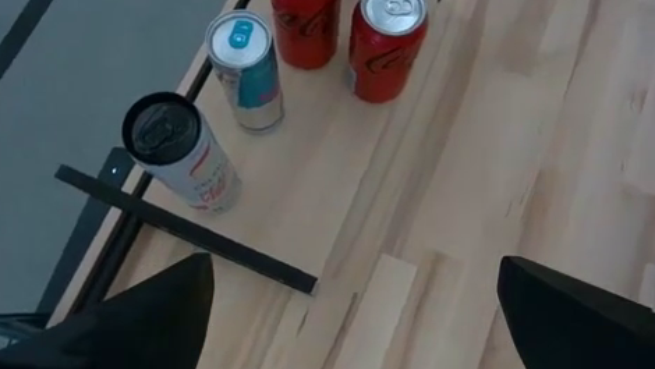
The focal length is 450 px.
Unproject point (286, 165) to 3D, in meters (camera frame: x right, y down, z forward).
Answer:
(-0.042, -0.020, 0.467)

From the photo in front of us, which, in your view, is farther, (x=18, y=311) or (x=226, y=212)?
(x=18, y=311)

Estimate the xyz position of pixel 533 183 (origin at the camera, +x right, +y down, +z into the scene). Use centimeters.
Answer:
(23.4, -0.1, 51.3)

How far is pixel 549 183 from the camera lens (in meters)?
0.51

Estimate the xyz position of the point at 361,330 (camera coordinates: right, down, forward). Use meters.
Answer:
(0.036, 0.153, 0.464)

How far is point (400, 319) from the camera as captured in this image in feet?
1.53

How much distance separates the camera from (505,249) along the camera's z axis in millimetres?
491

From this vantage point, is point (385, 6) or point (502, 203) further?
point (502, 203)

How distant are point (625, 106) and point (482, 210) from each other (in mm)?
226

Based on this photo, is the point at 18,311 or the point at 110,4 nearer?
the point at 18,311

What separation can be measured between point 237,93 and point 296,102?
10.7 centimetres

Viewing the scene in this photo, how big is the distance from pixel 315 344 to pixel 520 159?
1.020ft

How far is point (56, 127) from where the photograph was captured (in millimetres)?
1403

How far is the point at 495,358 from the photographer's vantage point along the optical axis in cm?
45.8

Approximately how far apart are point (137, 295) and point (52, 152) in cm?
153.9

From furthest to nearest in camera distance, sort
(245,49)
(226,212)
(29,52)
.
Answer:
(29,52) > (226,212) > (245,49)

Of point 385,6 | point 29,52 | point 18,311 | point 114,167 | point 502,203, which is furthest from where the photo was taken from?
point 29,52

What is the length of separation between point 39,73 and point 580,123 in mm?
1559

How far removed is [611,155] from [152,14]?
1458 millimetres

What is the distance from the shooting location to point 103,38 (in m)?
1.50

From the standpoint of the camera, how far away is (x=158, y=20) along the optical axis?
1520 mm

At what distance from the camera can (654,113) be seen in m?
0.54

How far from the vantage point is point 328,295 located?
1.553 ft
